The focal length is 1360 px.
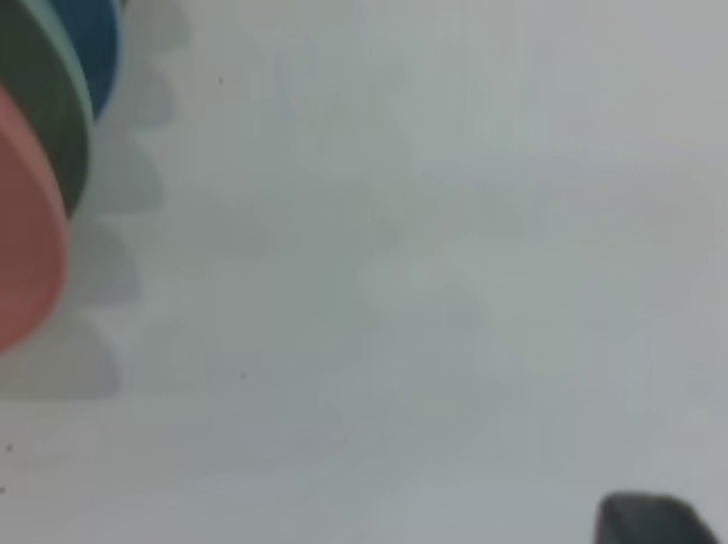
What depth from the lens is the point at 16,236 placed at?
0.37m

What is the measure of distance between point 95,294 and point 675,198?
216 millimetres

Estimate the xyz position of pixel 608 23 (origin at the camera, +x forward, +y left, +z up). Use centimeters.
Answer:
(55.4, -9.7, 10.0)

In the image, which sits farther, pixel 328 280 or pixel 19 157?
pixel 328 280

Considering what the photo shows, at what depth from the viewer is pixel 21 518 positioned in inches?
16.88

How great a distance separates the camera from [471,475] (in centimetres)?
45.2

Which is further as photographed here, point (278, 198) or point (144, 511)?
point (278, 198)

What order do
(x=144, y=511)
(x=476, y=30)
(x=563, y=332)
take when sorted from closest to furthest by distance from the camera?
(x=144, y=511), (x=563, y=332), (x=476, y=30)

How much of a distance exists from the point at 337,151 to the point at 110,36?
132mm

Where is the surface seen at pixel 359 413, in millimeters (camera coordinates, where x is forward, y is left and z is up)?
(459, 2, -47)

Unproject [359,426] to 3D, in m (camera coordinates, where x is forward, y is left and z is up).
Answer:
(0.456, 0.002, -0.052)

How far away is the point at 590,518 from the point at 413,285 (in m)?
0.10

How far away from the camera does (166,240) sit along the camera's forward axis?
1.592ft

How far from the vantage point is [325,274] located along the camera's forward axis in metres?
0.48

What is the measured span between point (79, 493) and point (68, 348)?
2.08 inches

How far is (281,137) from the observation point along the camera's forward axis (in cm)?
51.2

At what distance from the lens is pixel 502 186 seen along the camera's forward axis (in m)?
0.51

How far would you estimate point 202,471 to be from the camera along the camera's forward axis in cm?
44.3

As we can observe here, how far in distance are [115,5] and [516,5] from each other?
211 millimetres

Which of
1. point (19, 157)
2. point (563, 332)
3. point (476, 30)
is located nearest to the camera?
point (19, 157)

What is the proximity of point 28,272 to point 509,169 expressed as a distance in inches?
7.94

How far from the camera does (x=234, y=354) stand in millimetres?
465
